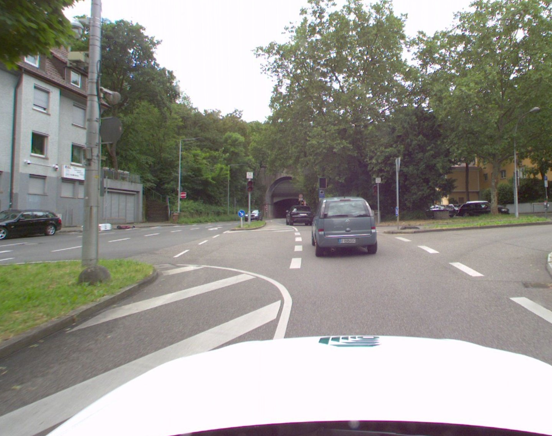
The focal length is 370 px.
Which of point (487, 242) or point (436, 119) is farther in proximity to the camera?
point (436, 119)

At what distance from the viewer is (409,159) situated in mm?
26401

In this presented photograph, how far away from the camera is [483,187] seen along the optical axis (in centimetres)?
4761

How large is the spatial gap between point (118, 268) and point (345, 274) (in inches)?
180

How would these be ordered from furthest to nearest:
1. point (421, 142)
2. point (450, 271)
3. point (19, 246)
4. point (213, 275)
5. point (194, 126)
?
point (194, 126) > point (421, 142) > point (19, 246) > point (213, 275) > point (450, 271)

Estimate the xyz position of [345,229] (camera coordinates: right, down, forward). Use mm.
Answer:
(1781, 274, 9064)

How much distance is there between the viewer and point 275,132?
45.5 metres

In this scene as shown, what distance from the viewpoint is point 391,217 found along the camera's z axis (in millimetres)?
30047

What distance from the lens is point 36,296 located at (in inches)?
251

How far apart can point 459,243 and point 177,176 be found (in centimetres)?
3713

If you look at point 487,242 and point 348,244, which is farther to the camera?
point 487,242

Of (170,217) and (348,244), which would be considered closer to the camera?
(348,244)

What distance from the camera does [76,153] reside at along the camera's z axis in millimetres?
31659

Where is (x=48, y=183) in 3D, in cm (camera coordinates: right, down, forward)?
(-1475, -238, 2802)

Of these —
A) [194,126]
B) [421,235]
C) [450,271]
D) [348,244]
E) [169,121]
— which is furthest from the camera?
[194,126]

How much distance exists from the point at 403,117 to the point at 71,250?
23.9 meters

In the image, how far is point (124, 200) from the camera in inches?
1461

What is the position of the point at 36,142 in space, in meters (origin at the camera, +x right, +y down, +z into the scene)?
(-15.28, -5.04, 27.59)

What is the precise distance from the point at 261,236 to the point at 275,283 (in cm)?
1026

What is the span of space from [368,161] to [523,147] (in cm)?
1177

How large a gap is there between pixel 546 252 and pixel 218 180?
46.7m

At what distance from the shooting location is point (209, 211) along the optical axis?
158 ft

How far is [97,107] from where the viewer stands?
354 inches
